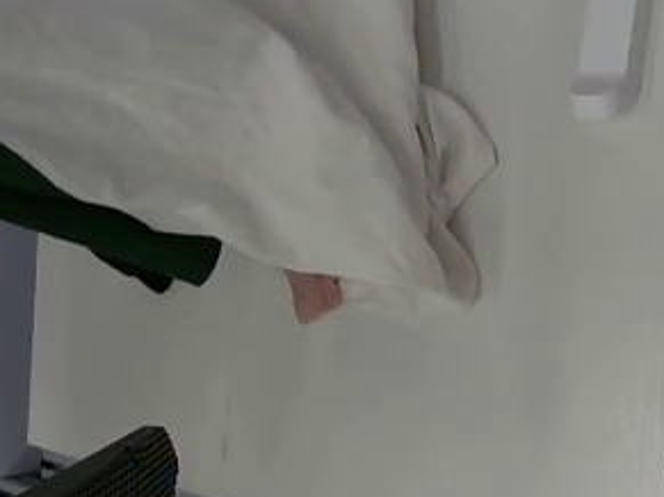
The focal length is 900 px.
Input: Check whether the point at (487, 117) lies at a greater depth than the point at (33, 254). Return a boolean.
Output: False
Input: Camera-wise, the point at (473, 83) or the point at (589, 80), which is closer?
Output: The point at (589, 80)
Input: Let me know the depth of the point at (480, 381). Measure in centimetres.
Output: 53 cm
